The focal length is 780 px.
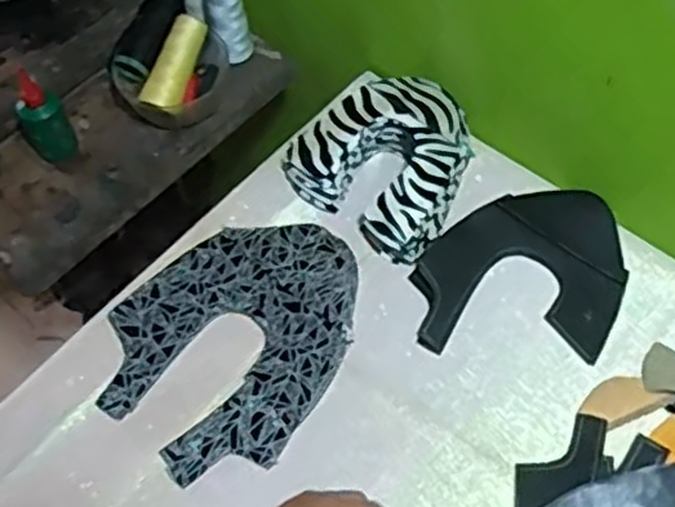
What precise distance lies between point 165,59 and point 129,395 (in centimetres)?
34.6

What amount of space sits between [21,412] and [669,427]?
1.817 ft

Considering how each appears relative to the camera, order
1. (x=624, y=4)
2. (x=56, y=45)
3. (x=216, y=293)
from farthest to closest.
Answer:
1. (x=56, y=45)
2. (x=216, y=293)
3. (x=624, y=4)

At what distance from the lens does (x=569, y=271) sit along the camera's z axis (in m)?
0.757

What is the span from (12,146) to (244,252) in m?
0.305

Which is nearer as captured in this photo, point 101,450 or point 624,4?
point 624,4

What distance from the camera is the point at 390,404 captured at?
711 millimetres

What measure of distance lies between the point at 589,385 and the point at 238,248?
341 mm

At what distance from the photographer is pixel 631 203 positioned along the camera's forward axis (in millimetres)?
743

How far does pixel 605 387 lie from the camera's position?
696mm

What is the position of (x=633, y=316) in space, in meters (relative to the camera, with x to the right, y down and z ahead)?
(0.277, 0.059, 0.728)

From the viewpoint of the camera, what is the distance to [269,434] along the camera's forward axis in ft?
2.249

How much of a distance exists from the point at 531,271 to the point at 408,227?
0.131 m

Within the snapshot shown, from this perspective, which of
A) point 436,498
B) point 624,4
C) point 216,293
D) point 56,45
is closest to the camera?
point 624,4

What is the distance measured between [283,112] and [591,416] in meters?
0.626

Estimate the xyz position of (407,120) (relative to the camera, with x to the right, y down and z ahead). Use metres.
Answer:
(0.070, -0.133, 0.770)

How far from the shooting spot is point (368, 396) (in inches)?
28.16

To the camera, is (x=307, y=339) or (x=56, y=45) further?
(x=56, y=45)

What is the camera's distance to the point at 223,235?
0.741 m

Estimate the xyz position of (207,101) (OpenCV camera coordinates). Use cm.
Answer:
(-14.3, -16.8, 85.7)

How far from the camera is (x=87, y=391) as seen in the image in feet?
2.315

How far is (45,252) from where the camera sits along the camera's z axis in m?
0.797

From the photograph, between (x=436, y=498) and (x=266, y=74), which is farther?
(x=266, y=74)
